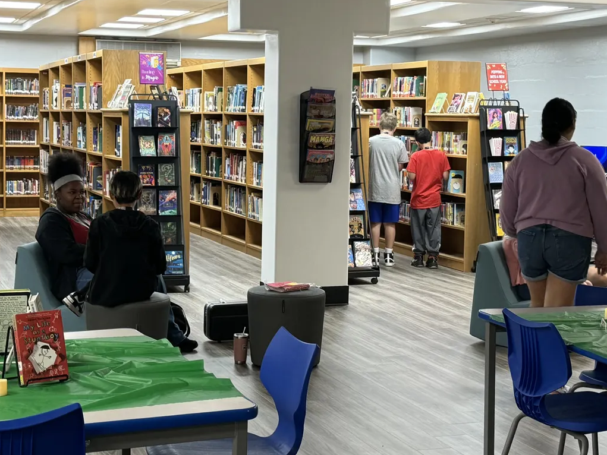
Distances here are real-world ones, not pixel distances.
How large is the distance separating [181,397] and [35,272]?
136 inches

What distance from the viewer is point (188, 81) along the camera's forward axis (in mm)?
14711

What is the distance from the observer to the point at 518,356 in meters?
3.98

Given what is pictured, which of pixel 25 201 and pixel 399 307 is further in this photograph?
pixel 25 201

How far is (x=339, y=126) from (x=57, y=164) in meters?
3.15

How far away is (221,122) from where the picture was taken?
13.2 m

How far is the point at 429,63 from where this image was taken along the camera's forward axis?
41.5 feet

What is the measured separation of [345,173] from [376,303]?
1.26 m

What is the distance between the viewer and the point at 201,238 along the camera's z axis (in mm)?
13945

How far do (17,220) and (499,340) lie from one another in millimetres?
10745

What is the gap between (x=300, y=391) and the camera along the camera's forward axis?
3416 mm

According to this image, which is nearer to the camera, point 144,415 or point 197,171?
point 144,415

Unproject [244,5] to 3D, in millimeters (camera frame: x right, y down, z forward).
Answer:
(-483, -1808, 8307)

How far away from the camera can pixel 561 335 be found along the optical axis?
394 centimetres

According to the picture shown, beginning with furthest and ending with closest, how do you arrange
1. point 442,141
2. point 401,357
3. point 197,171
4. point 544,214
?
point 197,171
point 442,141
point 401,357
point 544,214

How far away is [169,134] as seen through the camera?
982 centimetres

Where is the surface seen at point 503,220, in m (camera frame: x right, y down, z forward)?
(1.16, -0.04, 5.96)

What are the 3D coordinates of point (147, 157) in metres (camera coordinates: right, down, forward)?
(-1.50, -0.67, 9.76)

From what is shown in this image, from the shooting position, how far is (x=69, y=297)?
18.5 ft

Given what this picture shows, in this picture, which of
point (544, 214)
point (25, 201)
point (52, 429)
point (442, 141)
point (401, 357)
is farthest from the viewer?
point (25, 201)

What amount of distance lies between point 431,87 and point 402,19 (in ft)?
9.92

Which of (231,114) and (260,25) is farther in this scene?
(231,114)

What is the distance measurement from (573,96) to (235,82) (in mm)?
5472
